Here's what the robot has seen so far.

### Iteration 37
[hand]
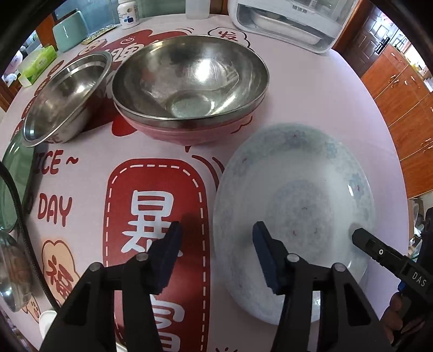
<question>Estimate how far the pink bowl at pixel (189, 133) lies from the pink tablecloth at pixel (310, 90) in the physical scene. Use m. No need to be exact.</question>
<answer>around 0.23 meters</answer>

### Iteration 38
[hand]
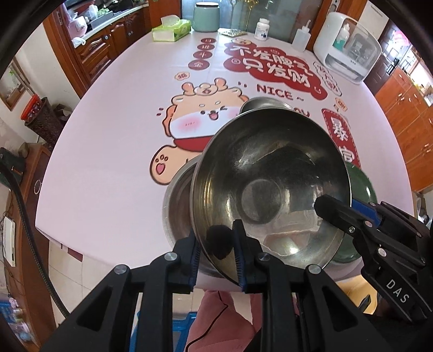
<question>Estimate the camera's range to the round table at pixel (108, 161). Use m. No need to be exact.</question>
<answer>around 0.24 meters</answer>
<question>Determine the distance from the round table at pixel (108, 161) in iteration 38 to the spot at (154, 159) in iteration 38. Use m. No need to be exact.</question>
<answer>around 0.09 meters</answer>
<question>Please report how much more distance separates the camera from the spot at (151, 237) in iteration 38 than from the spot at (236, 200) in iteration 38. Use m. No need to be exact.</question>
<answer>around 0.07 meters</answer>

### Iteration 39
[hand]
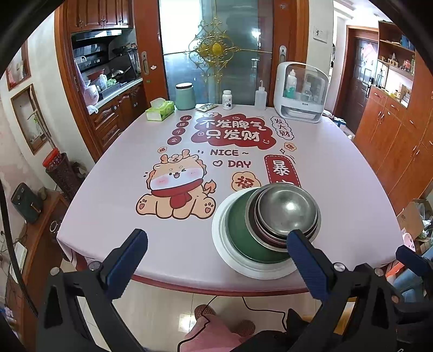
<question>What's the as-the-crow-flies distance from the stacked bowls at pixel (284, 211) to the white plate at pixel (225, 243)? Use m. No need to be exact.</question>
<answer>around 0.13 meters</answer>
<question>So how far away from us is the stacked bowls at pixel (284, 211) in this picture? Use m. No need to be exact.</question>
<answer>around 0.27 meters</answer>
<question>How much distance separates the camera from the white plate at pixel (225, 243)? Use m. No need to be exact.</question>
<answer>around 0.31 meters</answer>
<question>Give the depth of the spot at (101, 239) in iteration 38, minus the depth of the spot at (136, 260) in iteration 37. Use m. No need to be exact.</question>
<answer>0.13 meters</answer>
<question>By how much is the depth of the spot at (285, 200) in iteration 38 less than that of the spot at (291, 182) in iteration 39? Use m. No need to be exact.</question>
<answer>0.30 meters</answer>
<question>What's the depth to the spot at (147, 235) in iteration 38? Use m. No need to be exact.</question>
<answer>around 0.21 meters</answer>
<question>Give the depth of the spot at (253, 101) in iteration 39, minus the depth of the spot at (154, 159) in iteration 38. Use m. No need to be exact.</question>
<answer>0.64 meters</answer>
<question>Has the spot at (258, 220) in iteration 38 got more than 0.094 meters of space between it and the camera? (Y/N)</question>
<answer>Y</answer>
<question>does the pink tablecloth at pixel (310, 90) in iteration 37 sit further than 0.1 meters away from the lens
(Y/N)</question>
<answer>Y</answer>
